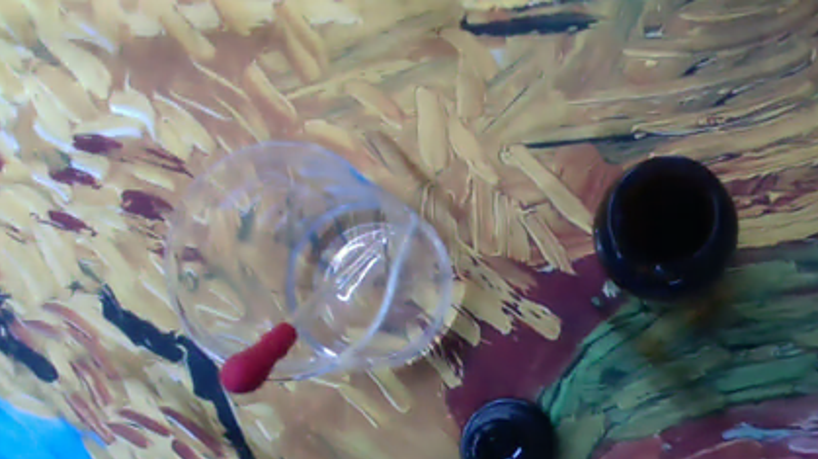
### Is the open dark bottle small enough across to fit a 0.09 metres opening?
yep

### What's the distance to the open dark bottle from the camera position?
0.307 metres

